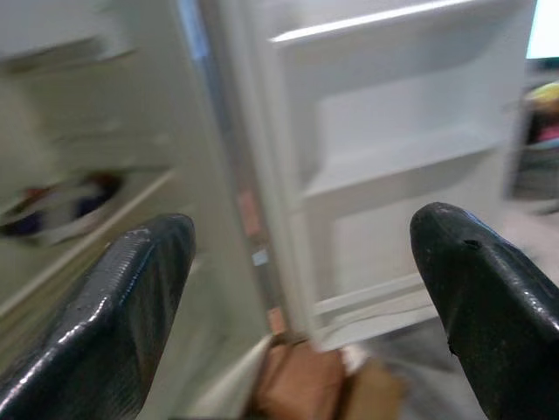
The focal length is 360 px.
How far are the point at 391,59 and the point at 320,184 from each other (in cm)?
20.4

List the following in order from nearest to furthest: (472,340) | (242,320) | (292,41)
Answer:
(472,340), (292,41), (242,320)

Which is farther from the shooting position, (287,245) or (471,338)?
(287,245)

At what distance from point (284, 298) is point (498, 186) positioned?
1.439ft

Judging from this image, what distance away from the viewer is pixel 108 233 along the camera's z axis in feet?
1.616

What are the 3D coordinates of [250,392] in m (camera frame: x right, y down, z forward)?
(-0.061, 0.381, 0.727)

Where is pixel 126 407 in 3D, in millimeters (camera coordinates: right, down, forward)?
(-28, 37, 65)

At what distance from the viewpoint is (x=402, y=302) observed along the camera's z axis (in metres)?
0.685

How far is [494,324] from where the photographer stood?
67 millimetres

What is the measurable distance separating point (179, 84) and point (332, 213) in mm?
308

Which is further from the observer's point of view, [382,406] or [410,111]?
[382,406]

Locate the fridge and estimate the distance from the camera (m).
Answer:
(375, 130), 0.562 m

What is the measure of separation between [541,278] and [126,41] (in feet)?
1.819

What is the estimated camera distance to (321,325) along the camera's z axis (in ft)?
2.213

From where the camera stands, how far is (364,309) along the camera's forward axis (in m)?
0.682

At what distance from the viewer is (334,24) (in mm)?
410

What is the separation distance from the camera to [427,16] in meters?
0.436

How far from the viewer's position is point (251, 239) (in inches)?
25.48
